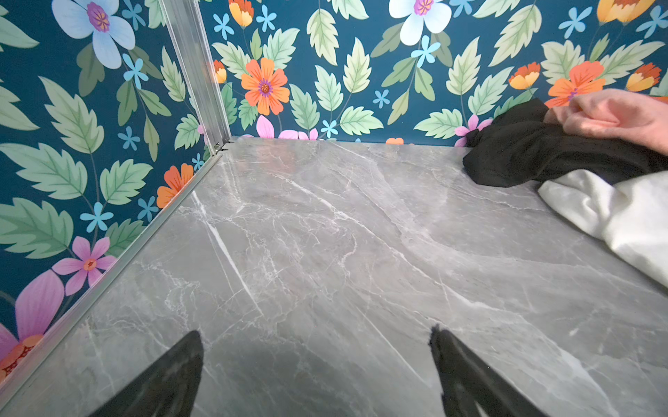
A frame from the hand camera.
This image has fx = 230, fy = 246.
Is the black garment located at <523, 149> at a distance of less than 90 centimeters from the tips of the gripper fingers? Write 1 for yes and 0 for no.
1
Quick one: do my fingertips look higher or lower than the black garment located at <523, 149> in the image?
lower
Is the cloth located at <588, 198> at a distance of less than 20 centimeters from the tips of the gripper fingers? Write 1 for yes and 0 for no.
0
